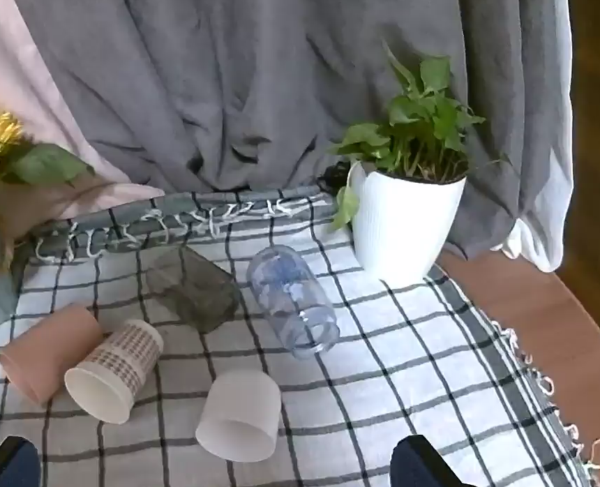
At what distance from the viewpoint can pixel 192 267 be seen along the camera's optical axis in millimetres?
483

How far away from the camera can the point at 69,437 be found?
0.343m

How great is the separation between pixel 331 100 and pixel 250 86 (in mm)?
151

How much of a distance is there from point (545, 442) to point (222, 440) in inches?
13.09

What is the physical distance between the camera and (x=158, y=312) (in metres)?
0.488

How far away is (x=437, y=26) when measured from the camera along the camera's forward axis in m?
0.466

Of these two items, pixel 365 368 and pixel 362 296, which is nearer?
pixel 365 368

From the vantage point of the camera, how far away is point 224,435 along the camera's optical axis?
32.5 cm

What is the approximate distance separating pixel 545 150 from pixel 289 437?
488mm

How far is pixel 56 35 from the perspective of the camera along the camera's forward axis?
0.426 metres

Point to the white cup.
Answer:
(240, 416)

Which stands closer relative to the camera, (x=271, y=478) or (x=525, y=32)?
(x=271, y=478)

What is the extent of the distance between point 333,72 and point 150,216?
1.089ft

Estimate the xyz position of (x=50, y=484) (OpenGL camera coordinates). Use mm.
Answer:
(-224, -219, -300)

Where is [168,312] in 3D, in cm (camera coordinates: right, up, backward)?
(-15.6, -8.1, -48.9)

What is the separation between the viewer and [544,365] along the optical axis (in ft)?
1.479

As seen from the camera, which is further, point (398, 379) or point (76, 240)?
point (76, 240)

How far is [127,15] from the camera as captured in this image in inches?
15.99
